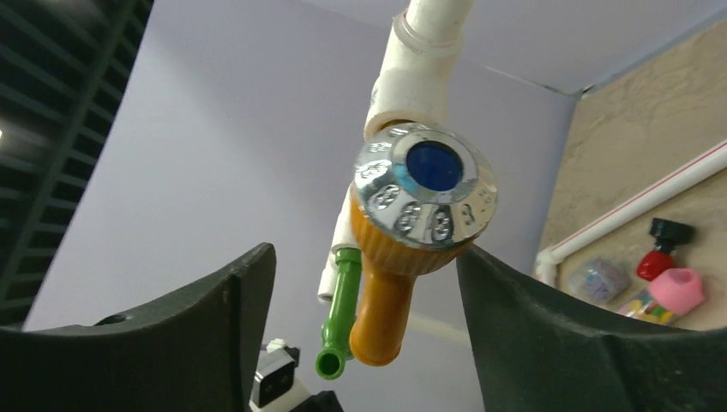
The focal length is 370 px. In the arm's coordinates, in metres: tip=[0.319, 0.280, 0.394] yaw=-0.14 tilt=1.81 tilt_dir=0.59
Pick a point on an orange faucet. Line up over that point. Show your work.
Orange faucet: pixel (381, 309)
Going straight down, the gripper lands: right of the image
Error right in the image ≈ -0.015 m
Error up in the image ≈ -0.023 m
Image right, in the arm's axes = (cos(yaw), sin(yaw)) = (cos(-0.14), sin(-0.14)) = (0.990, -0.140)
Image up, in the arm's axes = (-sin(yaw), cos(yaw)) = (0.140, 0.990)
Move = error right * image right + error up * image up = -0.015 * (0.990, -0.140) + (-0.023) * (0.140, 0.990) = (-0.018, -0.021) m
Goal = tip + move = (0.319, 0.280) + (-0.018, -0.021) = (0.301, 0.259) m
Distance to move = sqrt((-0.018)^2 + (-0.021)^2) = 0.028 m
Lined up before moving (within 0.02 m)? 0.028 >= 0.02, so no
